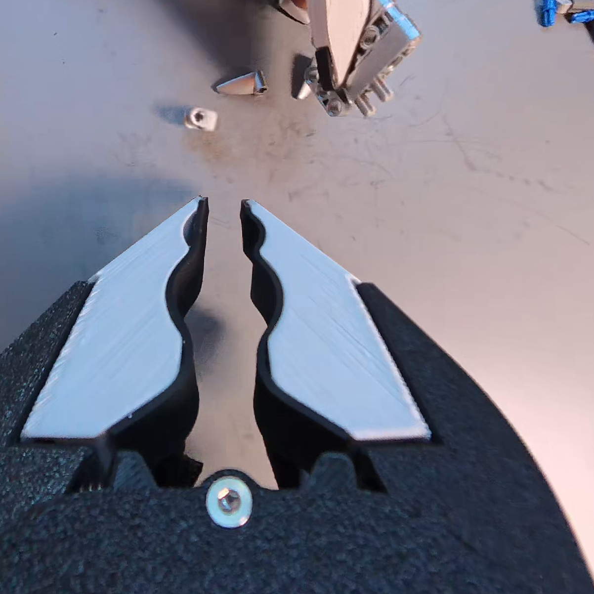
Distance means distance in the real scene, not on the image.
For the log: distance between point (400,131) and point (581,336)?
around 12.2 cm
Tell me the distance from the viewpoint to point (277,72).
around 17.8 cm
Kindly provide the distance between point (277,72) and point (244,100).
around 2.2 cm
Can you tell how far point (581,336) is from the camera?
around 20.5 cm
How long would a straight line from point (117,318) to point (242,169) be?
around 10.9 cm
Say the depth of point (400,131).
around 19.1 cm
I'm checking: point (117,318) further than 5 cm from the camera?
yes
